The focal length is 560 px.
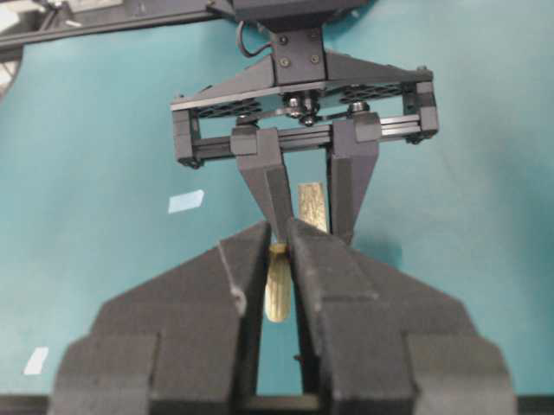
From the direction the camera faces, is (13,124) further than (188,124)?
Yes

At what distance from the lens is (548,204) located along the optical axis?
36.8 centimetres

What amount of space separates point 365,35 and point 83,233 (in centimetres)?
31.5

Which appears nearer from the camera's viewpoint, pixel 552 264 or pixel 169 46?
pixel 552 264

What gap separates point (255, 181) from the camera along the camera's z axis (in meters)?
0.310

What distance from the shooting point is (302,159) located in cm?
44.6

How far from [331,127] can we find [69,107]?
1.017ft

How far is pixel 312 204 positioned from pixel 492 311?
0.394ft

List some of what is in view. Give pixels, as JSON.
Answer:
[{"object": "rod", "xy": [279, 290]}]

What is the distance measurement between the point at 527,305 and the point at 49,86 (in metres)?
0.464

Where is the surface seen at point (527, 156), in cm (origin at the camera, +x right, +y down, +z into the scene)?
(18.2, -4.2, 40.2)

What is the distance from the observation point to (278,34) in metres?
0.296

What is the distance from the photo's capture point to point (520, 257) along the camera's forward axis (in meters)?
0.345

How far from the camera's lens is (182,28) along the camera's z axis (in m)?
0.564

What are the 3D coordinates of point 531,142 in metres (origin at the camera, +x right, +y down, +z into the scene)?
(0.188, -0.053, 0.411)

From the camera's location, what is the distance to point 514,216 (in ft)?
1.206

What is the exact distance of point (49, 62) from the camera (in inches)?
22.42

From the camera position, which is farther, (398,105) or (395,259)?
(398,105)
